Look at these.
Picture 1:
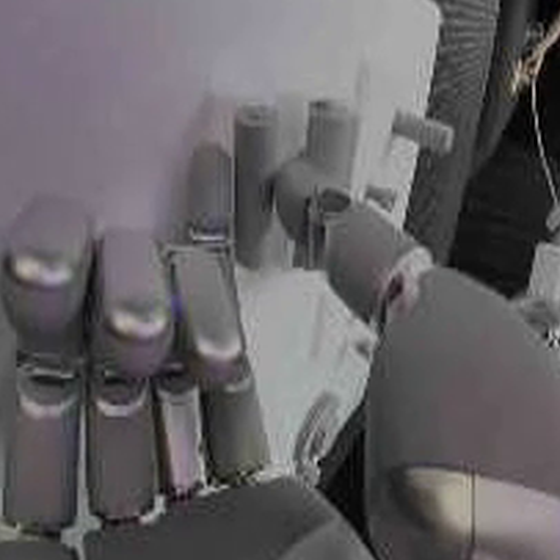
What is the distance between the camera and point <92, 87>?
about 9.2 cm

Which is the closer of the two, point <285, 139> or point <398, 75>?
point <285, 139>

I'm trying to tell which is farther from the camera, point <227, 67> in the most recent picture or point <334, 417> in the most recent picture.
point <334, 417> in the most recent picture

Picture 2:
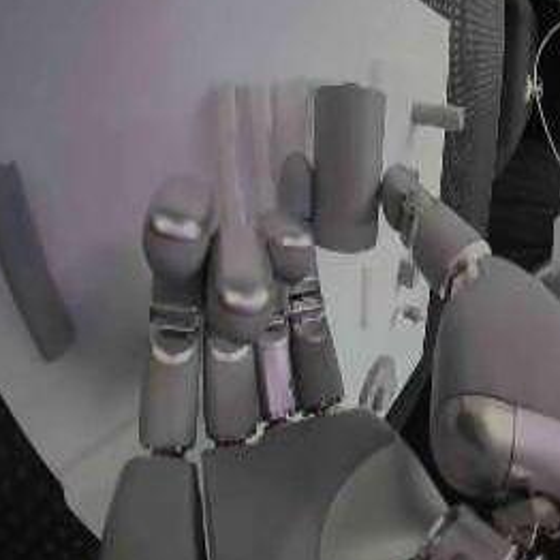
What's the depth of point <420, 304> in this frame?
about 32.5 cm

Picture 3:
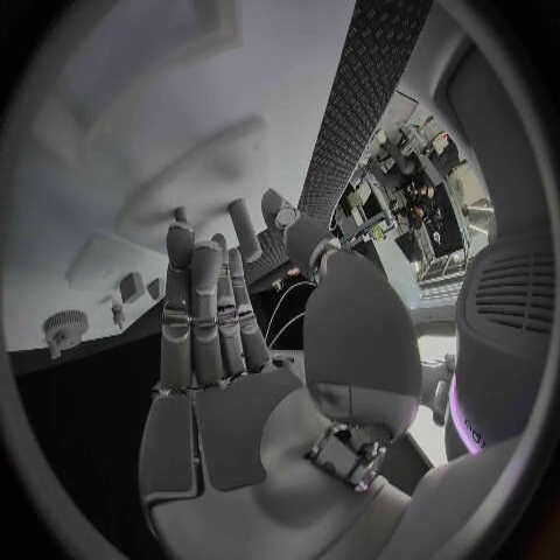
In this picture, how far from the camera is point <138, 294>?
about 11.2 cm

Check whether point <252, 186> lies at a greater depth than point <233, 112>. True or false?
true

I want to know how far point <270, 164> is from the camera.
about 12.0 cm

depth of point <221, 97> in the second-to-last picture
about 11.1 cm

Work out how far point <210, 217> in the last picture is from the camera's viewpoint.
about 13.6 cm

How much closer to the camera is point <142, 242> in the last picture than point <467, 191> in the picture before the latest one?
26.9 cm

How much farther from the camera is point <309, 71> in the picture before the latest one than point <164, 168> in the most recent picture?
6.6 cm

